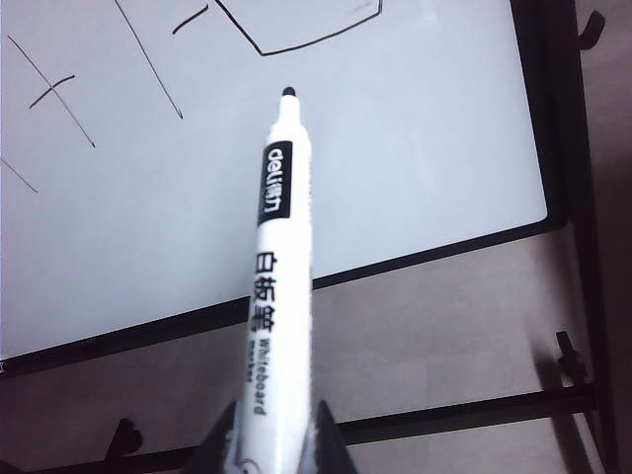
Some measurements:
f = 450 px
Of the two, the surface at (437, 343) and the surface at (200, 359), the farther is the surface at (200, 359).
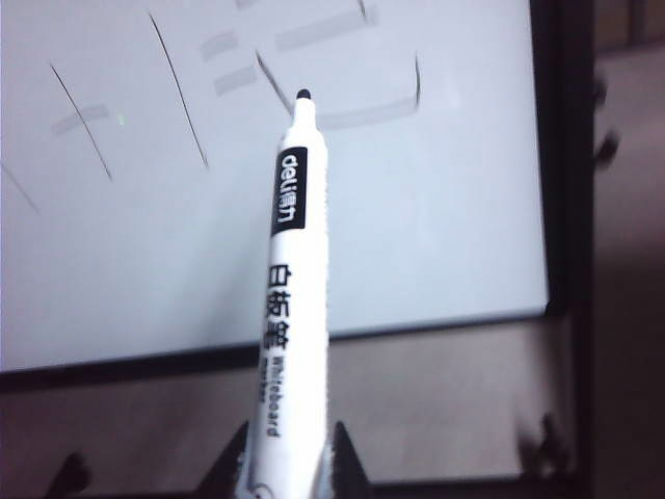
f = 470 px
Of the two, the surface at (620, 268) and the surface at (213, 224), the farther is the surface at (620, 268).
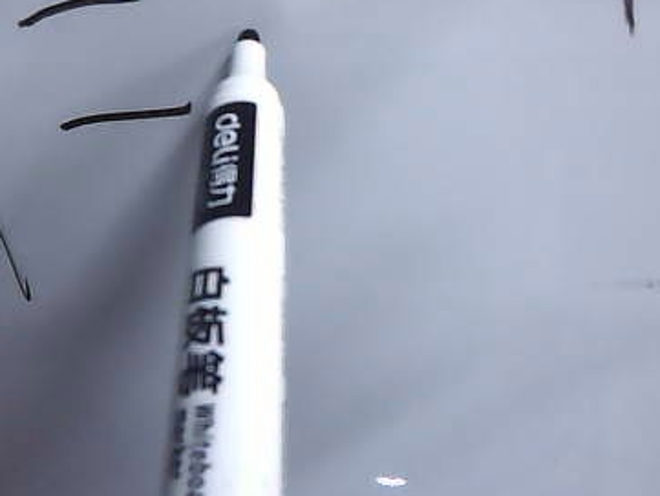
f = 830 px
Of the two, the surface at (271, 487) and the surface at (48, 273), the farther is the surface at (48, 273).
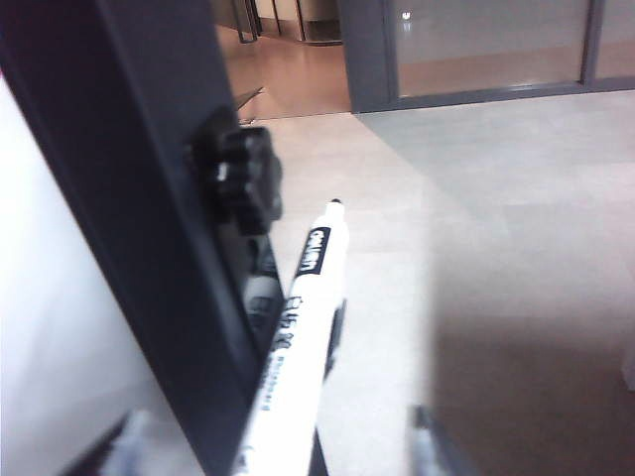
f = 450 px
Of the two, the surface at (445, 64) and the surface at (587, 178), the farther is the surface at (445, 64).
